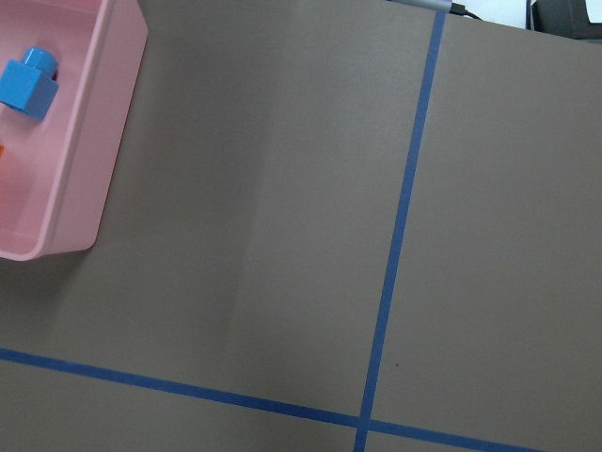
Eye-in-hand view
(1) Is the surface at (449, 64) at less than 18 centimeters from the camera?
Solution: no
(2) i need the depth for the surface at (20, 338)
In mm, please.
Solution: Its depth is about 389 millimeters.
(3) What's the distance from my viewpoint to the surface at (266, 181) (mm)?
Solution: 410 millimeters from the camera.
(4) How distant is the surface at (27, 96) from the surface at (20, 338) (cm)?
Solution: About 21.4 centimeters apart.
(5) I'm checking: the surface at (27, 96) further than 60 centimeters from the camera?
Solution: no
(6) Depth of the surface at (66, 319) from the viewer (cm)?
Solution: I'd estimate 39.2 centimeters.
